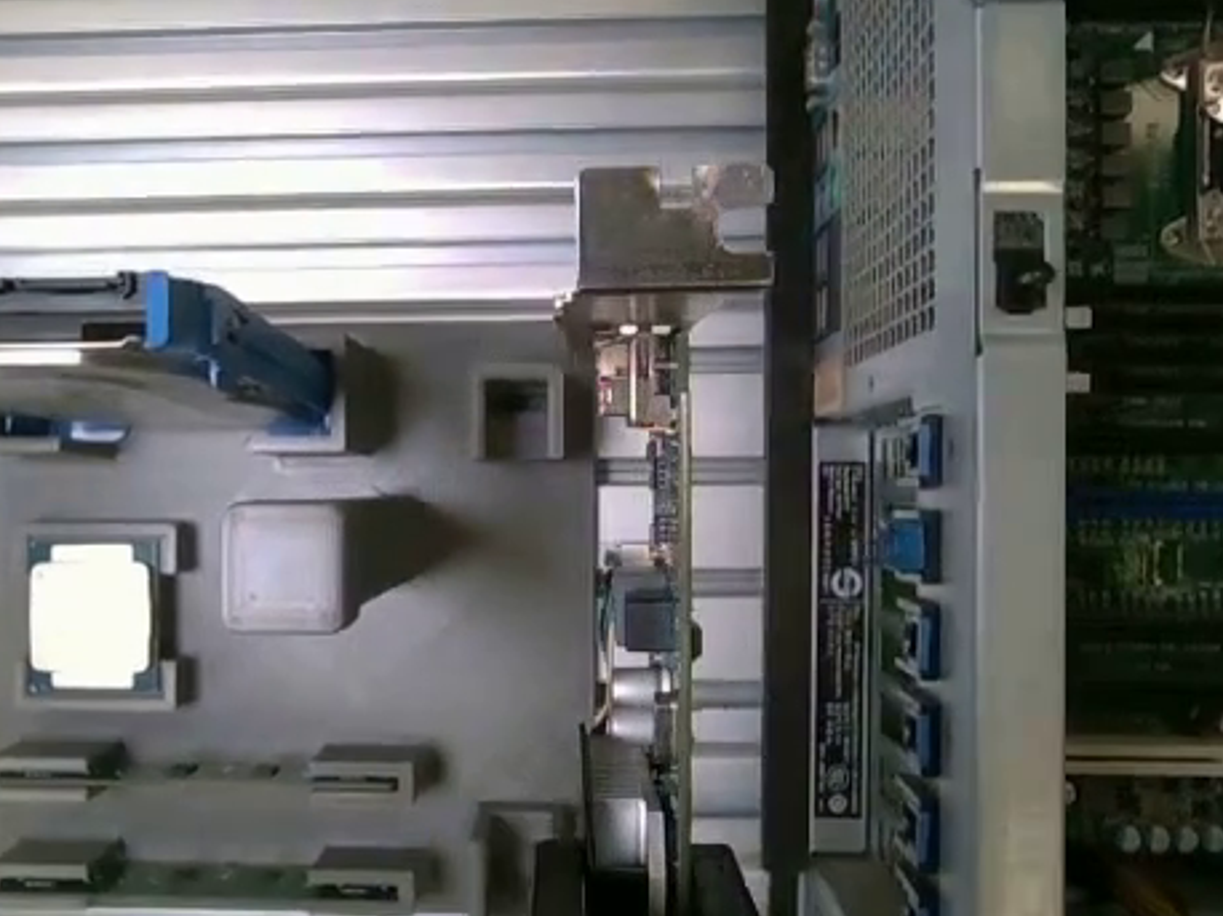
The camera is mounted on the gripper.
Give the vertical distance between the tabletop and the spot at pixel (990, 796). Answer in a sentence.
Relative to the tabletop, the height of the spot at pixel (990, 796) is 169 mm.
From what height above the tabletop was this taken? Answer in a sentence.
The lens's height over the tabletop is 373 mm.
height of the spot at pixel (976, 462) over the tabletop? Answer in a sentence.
The spot at pixel (976, 462) is 169 mm above the tabletop.
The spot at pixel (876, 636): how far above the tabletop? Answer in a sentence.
The spot at pixel (876, 636) is 20 mm above the tabletop.
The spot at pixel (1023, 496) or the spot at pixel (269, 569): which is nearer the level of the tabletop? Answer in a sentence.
Of the spot at pixel (1023, 496) and the spot at pixel (269, 569), the spot at pixel (269, 569) is lower.
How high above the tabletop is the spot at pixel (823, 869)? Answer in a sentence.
Relative to the tabletop, the height of the spot at pixel (823, 869) is 21 mm.
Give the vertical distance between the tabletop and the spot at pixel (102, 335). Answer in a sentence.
The spot at pixel (102, 335) is 156 mm above the tabletop.
